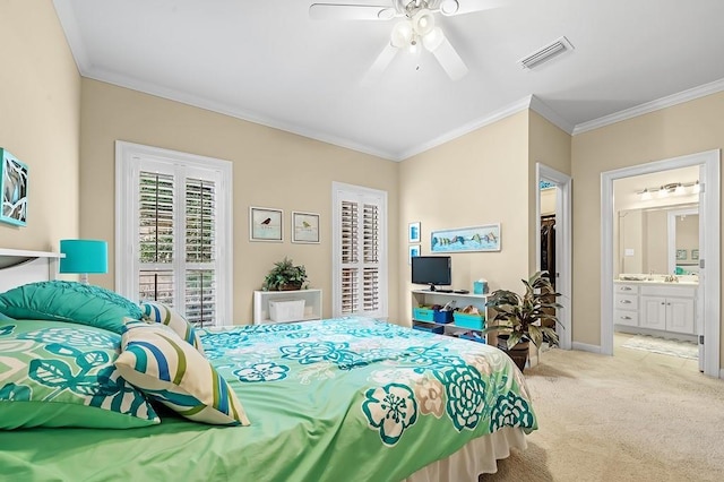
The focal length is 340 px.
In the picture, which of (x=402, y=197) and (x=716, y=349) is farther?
(x=402, y=197)

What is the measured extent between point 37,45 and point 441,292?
403cm

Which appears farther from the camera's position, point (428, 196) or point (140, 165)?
point (428, 196)

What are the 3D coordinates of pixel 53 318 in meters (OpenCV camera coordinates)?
(-1.13, 0.28, 1.23)

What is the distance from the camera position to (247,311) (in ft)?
12.3

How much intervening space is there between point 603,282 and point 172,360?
448cm

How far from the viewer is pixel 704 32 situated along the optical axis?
2.51m

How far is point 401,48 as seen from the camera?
2324 mm

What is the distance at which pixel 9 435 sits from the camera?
779 millimetres

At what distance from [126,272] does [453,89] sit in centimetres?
359

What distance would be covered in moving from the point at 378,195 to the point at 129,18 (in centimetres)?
340

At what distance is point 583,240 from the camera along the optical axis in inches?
163

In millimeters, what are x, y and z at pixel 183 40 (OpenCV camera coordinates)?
(-1386, -1562, 2615)

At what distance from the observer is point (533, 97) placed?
3.49 meters

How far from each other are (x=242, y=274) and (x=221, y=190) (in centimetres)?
94

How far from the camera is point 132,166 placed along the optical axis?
317cm

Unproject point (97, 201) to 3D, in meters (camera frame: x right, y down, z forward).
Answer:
(-2.36, -0.35, 3.00)

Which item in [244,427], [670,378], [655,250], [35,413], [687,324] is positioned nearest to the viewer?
[35,413]

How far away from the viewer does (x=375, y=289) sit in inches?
196

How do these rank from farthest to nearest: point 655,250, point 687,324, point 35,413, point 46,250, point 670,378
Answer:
1. point 655,250
2. point 687,324
3. point 670,378
4. point 46,250
5. point 35,413

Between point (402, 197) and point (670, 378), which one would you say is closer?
point (670, 378)

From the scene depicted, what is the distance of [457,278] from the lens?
4305 millimetres

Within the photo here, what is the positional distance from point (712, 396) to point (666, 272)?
3.36 m
